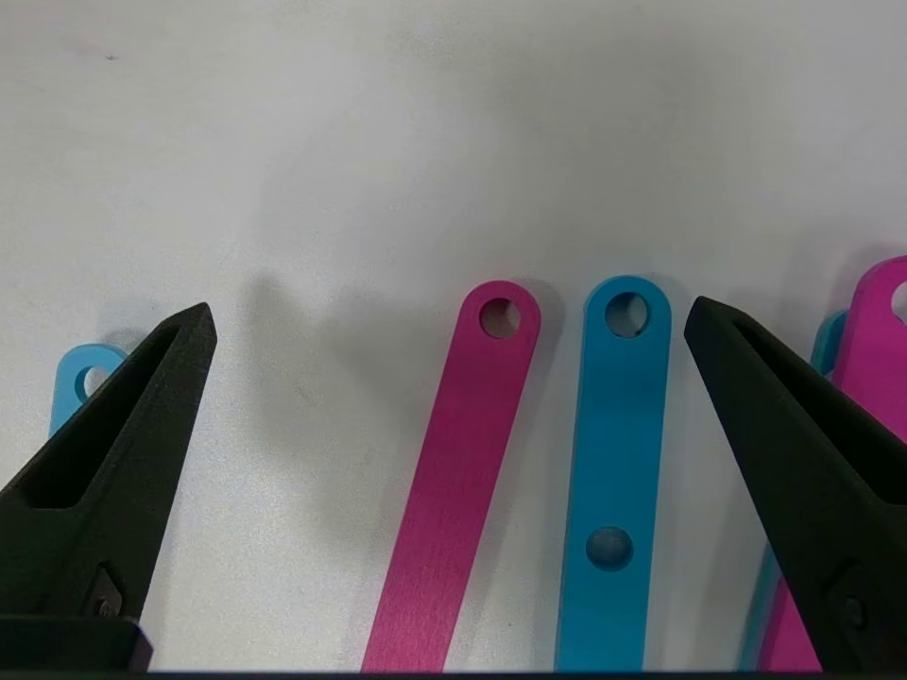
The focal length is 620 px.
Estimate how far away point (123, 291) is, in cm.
15.5
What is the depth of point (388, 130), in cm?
14.5
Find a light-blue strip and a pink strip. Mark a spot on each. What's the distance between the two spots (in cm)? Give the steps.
Light-blue strip: pixel (615, 472), depth ~ 13.2 cm
Pink strip: pixel (455, 482), depth ~ 13.7 cm
Gap in the image plane ~ 3.4 cm
Depth gap = 13.7 - 13.2 = 0.5 cm
Distance = sqrt(gap in the image plane**2 + depth gap**2) = sqrt(3.4**2 + 0.5**2) = 3.4 cm
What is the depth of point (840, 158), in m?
0.13
